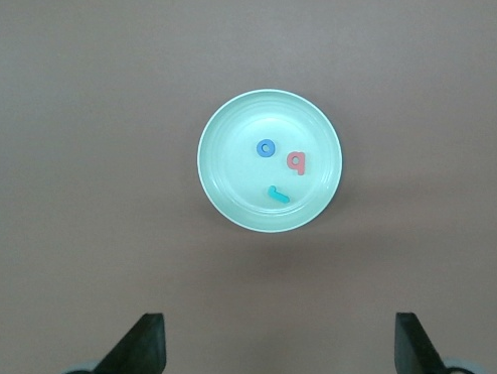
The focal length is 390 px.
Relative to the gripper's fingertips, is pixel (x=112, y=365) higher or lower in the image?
lower
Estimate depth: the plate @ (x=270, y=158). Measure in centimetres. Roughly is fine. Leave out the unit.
55
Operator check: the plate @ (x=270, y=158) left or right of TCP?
left
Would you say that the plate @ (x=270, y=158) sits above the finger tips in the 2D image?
yes
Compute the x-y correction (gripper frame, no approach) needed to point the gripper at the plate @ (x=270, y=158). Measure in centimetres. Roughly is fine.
left 4 / up 5
